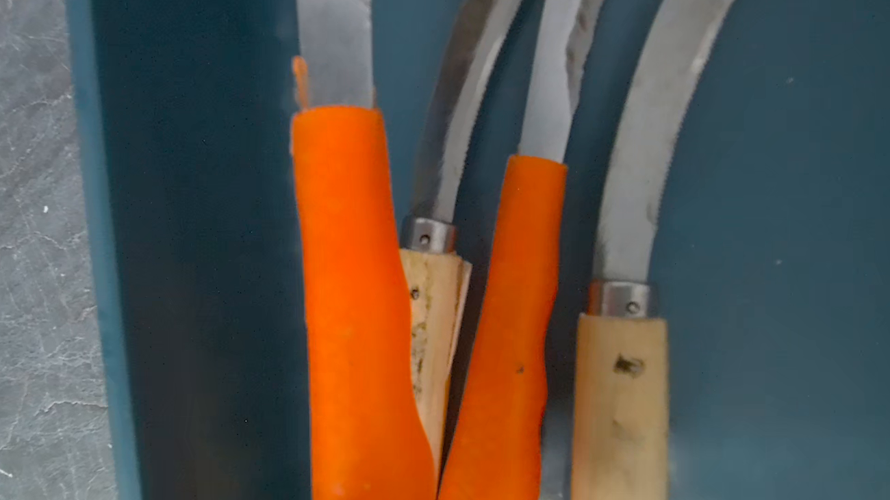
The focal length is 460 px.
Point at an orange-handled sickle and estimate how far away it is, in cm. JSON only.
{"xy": [491, 476], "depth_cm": 12.7}
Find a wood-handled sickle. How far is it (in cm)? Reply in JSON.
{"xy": [619, 444], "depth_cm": 11.1}
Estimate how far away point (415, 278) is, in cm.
12.7
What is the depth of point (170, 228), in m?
0.108
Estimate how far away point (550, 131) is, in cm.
12.4
